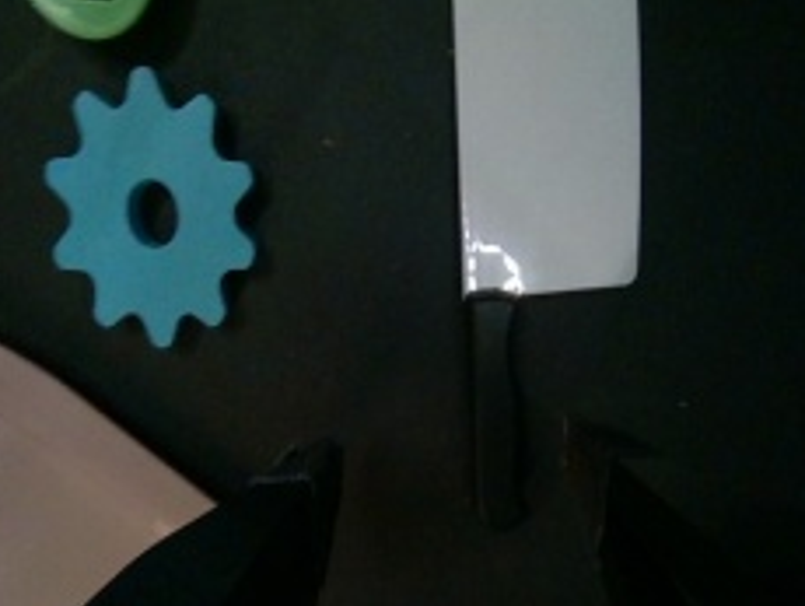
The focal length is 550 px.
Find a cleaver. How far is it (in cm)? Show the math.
Pixel: (547, 117)
Edge pixels: (463, 233), (635, 227)
Size in pixels = √((635 − 463)² + (233 − 227)²) = 172 px
Actual size ≈ 5.4 cm
Distance from the camera = focal length × actual size / size in pixels = 550 × 5.4 / 172 = 17.3 cm
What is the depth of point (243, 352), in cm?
17.1
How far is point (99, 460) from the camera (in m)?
0.168
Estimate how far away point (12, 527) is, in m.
0.174
